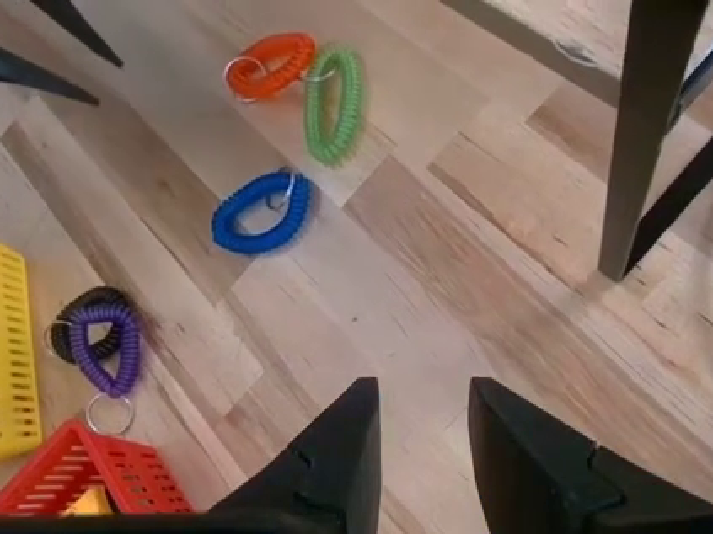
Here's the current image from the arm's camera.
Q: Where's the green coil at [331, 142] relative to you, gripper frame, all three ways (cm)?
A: Left 3.8 cm, up 3.4 cm, forward 21.0 cm.
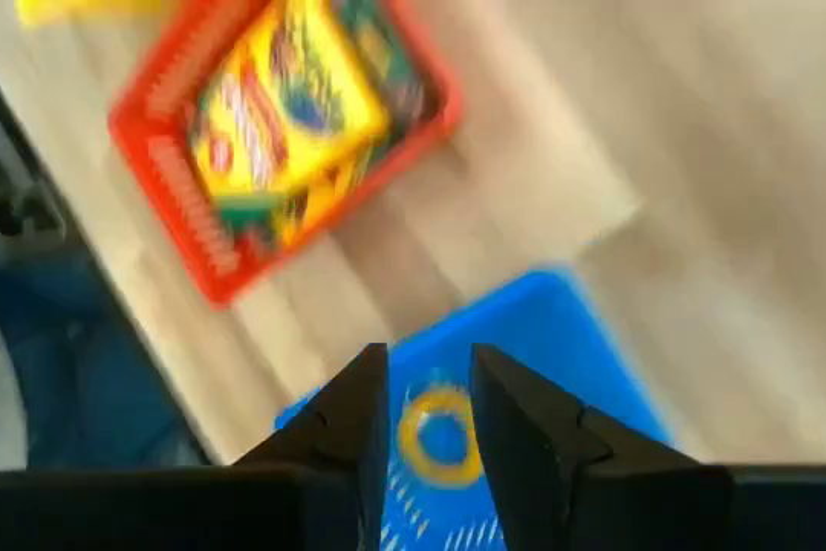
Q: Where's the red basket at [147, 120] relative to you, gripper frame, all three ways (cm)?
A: Left 13.3 cm, up 4.2 cm, forward 16.4 cm.
